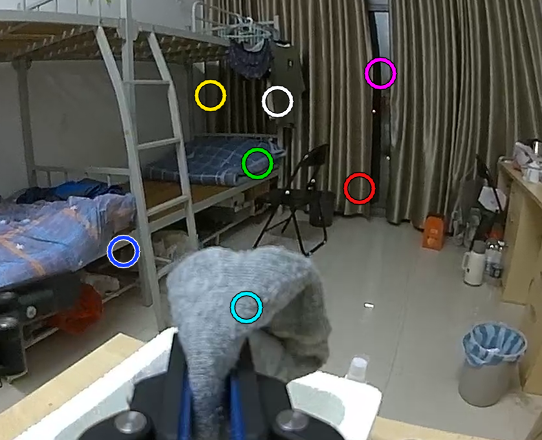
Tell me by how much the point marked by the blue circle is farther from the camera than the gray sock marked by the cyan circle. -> About 2.10 metres further away.
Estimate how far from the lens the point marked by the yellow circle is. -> About 3.64 metres from the camera.
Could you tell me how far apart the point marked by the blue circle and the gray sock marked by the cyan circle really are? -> The distance is about 2.27 metres.
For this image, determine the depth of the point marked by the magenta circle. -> 3.15 metres, roughly.
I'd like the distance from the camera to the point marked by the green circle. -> I'd say 3.05 metres.
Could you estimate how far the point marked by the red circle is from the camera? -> It's 3.32 metres away.
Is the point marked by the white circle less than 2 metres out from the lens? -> No.
